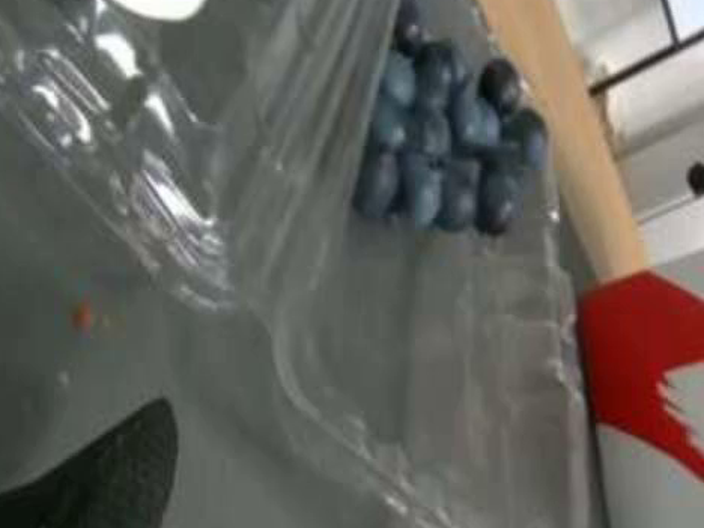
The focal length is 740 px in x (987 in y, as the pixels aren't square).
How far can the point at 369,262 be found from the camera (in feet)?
0.80

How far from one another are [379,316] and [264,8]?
3.39 inches

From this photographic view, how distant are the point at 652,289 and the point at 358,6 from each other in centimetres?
29.3

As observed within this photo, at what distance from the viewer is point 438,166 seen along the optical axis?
25.3cm

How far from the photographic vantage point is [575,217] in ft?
1.79

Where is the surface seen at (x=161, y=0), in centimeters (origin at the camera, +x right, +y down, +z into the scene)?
(-3.7, -3.8, 14.9)

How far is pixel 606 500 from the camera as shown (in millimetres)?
430

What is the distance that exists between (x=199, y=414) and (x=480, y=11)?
342 mm

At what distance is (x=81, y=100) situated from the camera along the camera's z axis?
155mm

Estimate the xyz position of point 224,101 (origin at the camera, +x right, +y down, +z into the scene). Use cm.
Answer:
(-2.9, -2.8, 17.4)

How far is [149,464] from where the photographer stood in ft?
0.37

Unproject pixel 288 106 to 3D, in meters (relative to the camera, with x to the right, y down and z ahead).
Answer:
(-0.015, -0.029, 0.186)

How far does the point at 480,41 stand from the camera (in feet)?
1.42

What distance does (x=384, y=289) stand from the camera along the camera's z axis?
24.9cm

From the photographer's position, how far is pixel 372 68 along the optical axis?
0.22 meters

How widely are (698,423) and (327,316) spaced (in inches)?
10.96

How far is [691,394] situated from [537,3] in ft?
1.05
